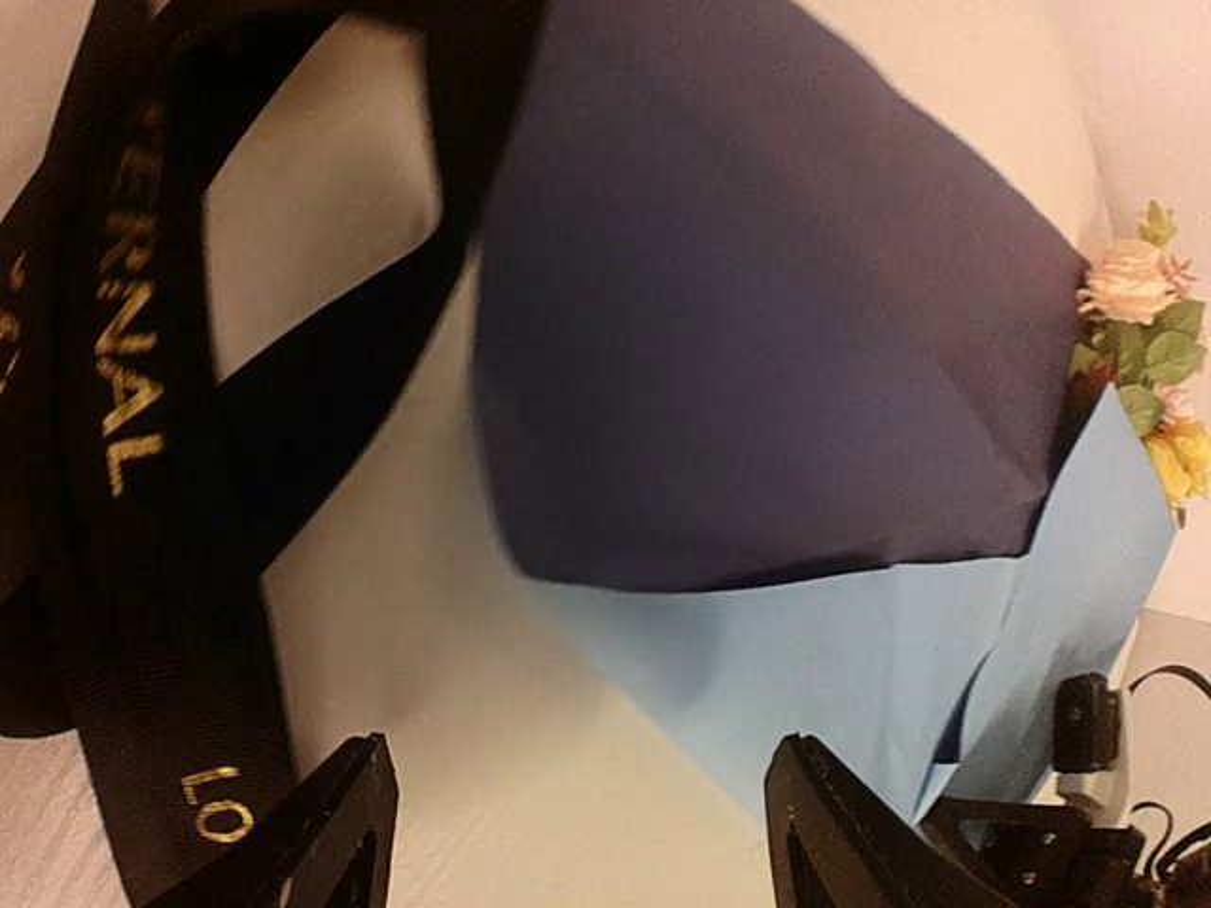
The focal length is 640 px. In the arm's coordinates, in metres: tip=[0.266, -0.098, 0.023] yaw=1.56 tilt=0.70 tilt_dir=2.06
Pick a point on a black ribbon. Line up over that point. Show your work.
Black ribbon: at (157, 483)
Spot straight below the gripper: (507, 700)
Gap right in the image ≈ -0.056 m
Gap up in the image ≈ 0.049 m
Image right, in the arm's axes = (cos(yaw), sin(yaw)) = (cos(1.56), sin(1.56)) = (0.011, 1.000)
Image up, in the arm's axes = (-sin(yaw), cos(yaw)) = (-1.000, 0.011)
Move = gap right · image right + gap up · image up = -0.056 · (0.011, 1.000) + 0.049 · (-1.000, 0.011) = (-0.050, -0.055) m
Target = tip + move = (0.266, -0.098) + (-0.050, -0.055) = (0.216, -0.153) m
Distance to move = √((-0.050)² + (-0.055)²) = 0.074 m
Lined up before moving (within 0.02 m)? 0.074 ≥ 0.02, so no
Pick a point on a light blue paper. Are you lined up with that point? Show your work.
Light blue paper: at (863, 663)
Spot straight below the gripper: (507, 700)
Gap right in the image ≈ 0.122 m
Gap up in the image ≈ -0.032 m, ignoring height (the point only appears above the landing spot because of the viewpoint)
Image right, in the arm's axes = (cos(yaw), sin(yaw)) = (cos(1.56), sin(1.56)) = (0.011, 1.000)
Image up, in the arm's axes = (-sin(yaw), cos(yaw)) = (-1.000, 0.011)
Move = gap right · image right + gap up · image up = 0.122 · (0.011, 1.000) + (-0.032) · (-1.000, 0.011) = (0.033, 0.122) m
Target = tip + move = (0.266, -0.098) + (0.033, 0.122) = (0.299, 0.024) m
Distance to move = √(0.033² + 0.122²) = 0.126 m
Lined up (within 0.02 m)? 0.126 ≥ 0.02, so no
